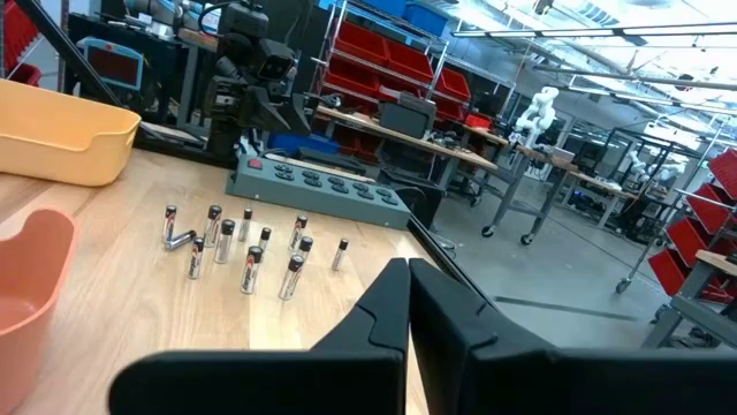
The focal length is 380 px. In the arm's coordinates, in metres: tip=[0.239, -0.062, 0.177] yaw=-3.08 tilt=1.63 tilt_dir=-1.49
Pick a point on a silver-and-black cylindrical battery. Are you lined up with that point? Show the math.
Silver-and-black cylindrical battery: pixel (255, 251)
Going straight down, the gripper lands: below the image
Error right in the image ≈ -0.087 m
Error up in the image ≈ 0.247 m
Image right, in the arm's axes = (cos(yaw), sin(yaw)) = (cos(-3.08), sin(-3.08)) = (-0.998, -0.062)
Image up, in the arm's axes = (-sin(yaw), cos(yaw)) = (0.062, -0.998)
Move = error right × image right + error up × image up = -0.087 × (-0.998, -0.062) + 0.247 × (0.062, -0.998) = (0.102, -0.241) m
Target = tip + move = (0.239, -0.062) + (0.102, -0.241) = (0.341, -0.303) m
Distance to move = √(0.102² + (-0.241)²) = 0.262 m
Lined up (within 0.02 m)? 0.262 ≥ 0.02, so no
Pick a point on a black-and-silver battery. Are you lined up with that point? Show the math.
Black-and-silver battery: pixel (293, 274)
Going straight down, the gripper lands: below the image
Error right in the image ≈ -0.045 m
Error up in the image ≈ 0.253 m
Image right, in the arm's axes = (cos(yaw), sin(yaw)) = (cos(-3.08), sin(-3.08)) = (-0.998, -0.062)
Image up, in the arm's axes = (-sin(yaw), cos(yaw)) = (0.062, -0.998)
Move = error right × image right + error up × image up = -0.045 × (-0.998, -0.062) + 0.253 × (0.062, -0.998) = (0.061, -0.250) m
Target = tip + move = (0.239, -0.062) + (0.061, -0.250) = (0.300, -0.312) m
Distance to move = √(0.061² + (-0.250)²) = 0.257 m
Lined up (within 0.02 m)? 0.257 ≥ 0.02, so no
